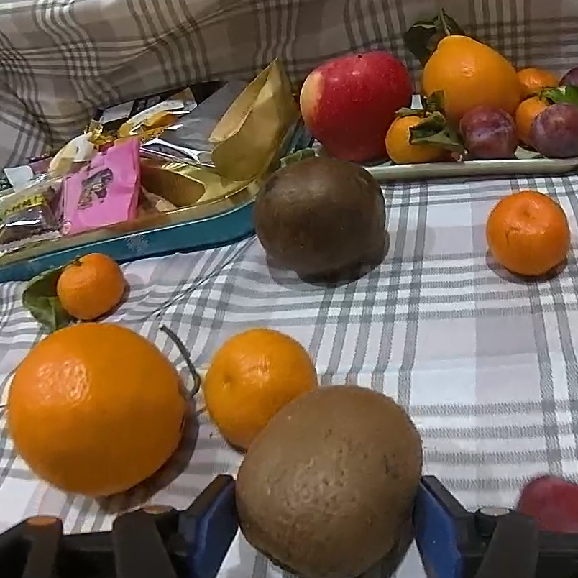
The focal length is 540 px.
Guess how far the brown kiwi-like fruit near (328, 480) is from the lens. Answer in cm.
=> 12.0 cm.
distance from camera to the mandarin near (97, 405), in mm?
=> It's about 178 mm away.
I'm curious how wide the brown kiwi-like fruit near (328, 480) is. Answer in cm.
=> Maybe 4.3 cm.
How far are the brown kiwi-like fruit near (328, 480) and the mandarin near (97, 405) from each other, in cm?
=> Looks like 10.1 cm.
